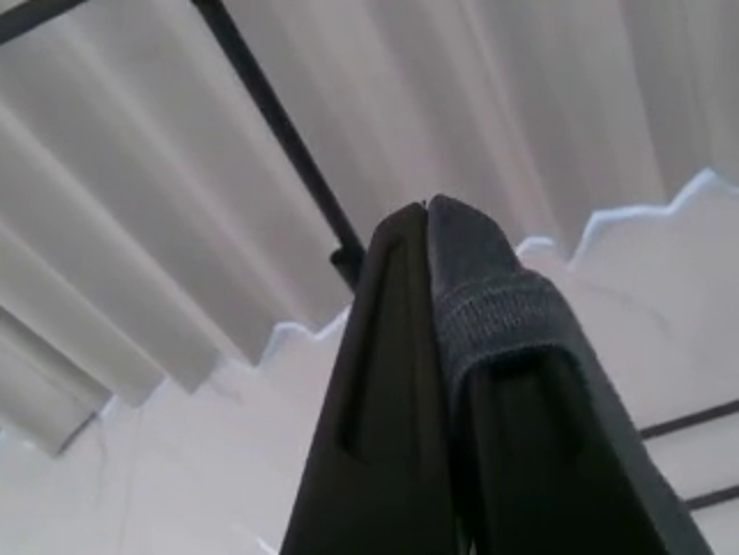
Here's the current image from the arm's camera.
[request] Find the depth of the spot at x=111, y=157. I need it in m. Digits only.
[reply] 1.39
[request] How far away does the spot at x=150, y=194 sit from the point where this was shot? I need it in m. Digits only.
[reply] 1.47
[request] Depth to the spot at x=215, y=318, please. I need it in m. Digits only.
[reply] 1.71
[request] Say the depth of the spot at x=97, y=215. I need it in m. Digits only.
[reply] 1.46
[request] Say the depth of the spot at x=26, y=233. I need it in m. Digits only.
[reply] 1.46
[request] Is it more than 0.7 metres from the camera to the spot at x=222, y=72?
[reply] yes
[request] how far the spot at x=150, y=194 from the spot at x=111, y=157
I need it in m. Digits only.
[reply] 0.11
[request] Is it more than 0.6 metres from the camera to the spot at x=431, y=95?
[reply] yes
